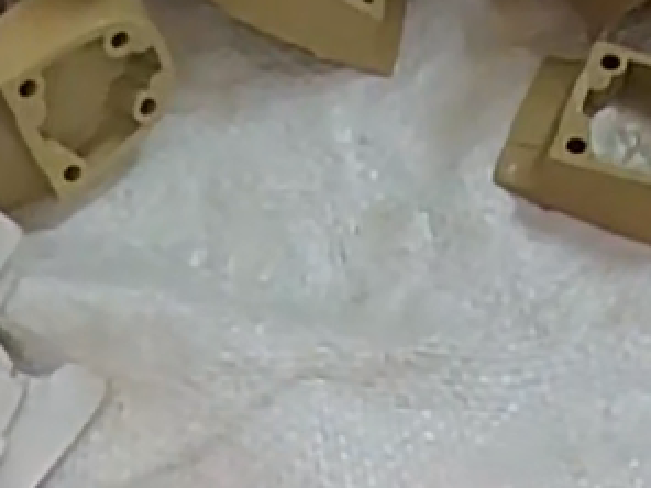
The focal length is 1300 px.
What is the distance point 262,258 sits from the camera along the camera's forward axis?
301 millimetres

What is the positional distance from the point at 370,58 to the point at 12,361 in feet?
0.378

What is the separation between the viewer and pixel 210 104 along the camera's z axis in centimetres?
32.2

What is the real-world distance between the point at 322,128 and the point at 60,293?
7.9 centimetres

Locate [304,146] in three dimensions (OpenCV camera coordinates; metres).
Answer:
(-0.005, -0.024, 0.317)

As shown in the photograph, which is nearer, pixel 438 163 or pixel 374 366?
pixel 374 366

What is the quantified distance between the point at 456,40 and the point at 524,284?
0.238 ft

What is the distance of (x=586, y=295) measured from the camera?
0.296 metres

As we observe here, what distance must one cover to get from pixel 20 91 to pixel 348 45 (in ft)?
0.270

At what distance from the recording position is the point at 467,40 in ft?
1.091

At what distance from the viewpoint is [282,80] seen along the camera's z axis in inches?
12.83

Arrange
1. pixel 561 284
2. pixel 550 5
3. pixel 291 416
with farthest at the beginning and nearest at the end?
pixel 550 5, pixel 561 284, pixel 291 416

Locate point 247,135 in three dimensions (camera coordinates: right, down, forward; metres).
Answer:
(-0.019, -0.026, 0.318)

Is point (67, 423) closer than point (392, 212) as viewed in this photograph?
Yes

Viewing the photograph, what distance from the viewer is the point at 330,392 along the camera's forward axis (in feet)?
0.892

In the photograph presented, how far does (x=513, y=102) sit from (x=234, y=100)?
6.9cm

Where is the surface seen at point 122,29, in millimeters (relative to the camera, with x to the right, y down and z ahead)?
(-45, -48, 291)

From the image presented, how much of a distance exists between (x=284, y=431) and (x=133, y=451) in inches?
1.25

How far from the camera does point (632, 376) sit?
0.931ft

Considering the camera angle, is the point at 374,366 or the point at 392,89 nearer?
the point at 374,366

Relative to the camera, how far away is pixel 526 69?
0.326 m

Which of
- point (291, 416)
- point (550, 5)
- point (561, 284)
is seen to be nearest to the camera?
point (291, 416)

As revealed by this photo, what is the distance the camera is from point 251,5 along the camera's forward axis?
1.026 feet
